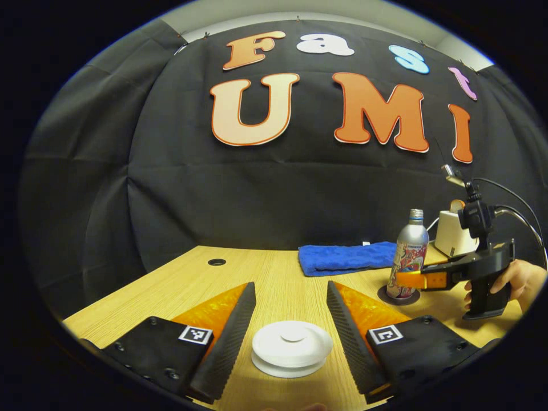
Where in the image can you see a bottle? (411,257)
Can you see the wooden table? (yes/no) yes
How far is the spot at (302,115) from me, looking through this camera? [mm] 517 mm
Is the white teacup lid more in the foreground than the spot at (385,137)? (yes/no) yes
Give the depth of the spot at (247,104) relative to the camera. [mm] 540 mm
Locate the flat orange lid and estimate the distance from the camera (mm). no flat orange lid in view
